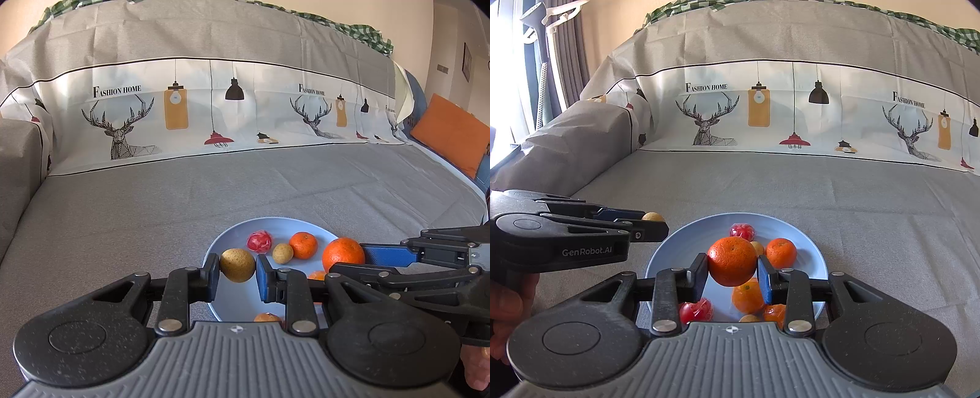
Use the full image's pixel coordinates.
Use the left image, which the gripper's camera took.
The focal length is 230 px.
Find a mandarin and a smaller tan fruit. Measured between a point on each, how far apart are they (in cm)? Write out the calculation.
Mandarin: at (303, 245), depth ≈ 27.5 cm
Smaller tan fruit: at (282, 253), depth ≈ 26.8 cm
Difference across the image ≈ 2.9 cm
Depth difference = 27.5 - 26.8 = 0.7 cm
Total distance = √(difference across the image² + depth difference²) = √(2.9² + 0.7²) = 3.0 cm
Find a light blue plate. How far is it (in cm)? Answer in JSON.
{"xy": [214, 245], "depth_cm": 25.9}
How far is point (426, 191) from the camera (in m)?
0.515
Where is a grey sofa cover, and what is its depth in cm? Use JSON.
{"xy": [122, 214], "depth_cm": 32.2}
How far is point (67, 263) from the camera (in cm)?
22.7
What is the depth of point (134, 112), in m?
0.500
